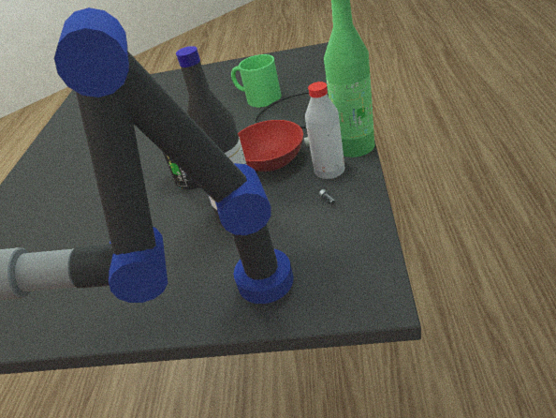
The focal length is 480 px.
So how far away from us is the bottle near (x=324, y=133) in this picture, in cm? 81.3 centimetres
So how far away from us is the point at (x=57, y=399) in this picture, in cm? 156.0 centimetres
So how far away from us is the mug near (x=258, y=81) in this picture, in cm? 109.1 centimetres
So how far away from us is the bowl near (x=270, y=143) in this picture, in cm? 98.0 centimetres
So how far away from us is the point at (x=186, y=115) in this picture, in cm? 51.9 centimetres
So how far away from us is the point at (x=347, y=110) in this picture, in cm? 84.7 centimetres
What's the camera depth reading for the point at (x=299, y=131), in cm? 93.4 centimetres
